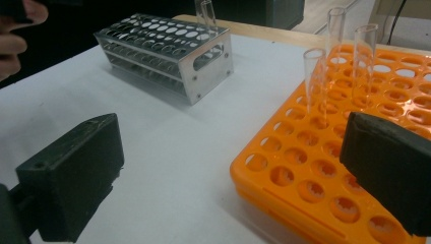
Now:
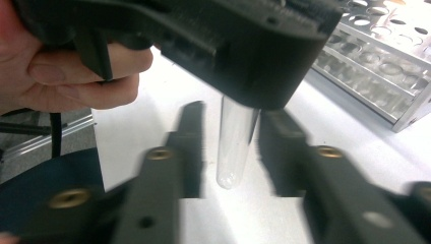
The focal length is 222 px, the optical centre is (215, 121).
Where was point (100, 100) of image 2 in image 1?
out of view
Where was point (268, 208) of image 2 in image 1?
hidden
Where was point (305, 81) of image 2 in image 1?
[142, 91]
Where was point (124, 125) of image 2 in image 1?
out of view
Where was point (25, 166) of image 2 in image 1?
out of view
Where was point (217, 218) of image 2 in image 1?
hidden
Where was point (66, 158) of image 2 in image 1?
out of view
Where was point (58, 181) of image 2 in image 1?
out of view
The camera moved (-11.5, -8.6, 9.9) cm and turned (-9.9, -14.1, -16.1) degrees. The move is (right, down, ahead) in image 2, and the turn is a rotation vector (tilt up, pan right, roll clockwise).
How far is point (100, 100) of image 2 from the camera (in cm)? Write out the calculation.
Same point in image 1: out of view, so can't triangulate
Estimated depth ≈ 13.8 cm
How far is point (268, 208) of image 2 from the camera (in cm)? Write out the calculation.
Same point in image 1: hidden, so can't triangulate
Estimated depth ≈ 18.3 cm
